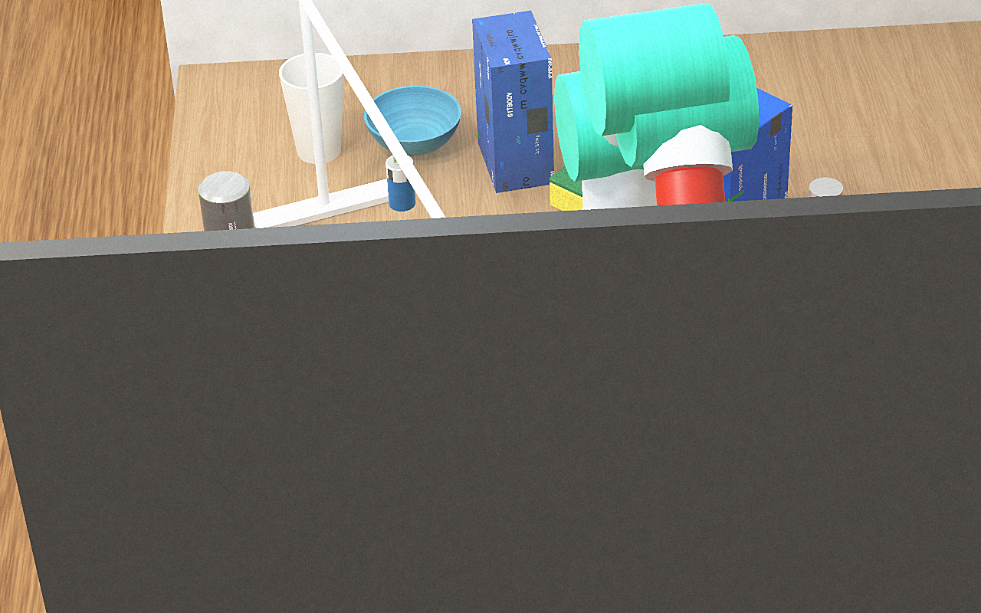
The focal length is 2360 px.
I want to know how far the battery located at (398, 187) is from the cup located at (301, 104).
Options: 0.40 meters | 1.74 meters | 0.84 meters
0.40 meters

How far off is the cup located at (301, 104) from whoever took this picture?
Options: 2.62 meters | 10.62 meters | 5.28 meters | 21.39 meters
2.62 meters

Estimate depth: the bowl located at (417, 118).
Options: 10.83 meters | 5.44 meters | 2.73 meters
2.73 meters

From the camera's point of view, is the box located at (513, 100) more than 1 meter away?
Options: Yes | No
Yes

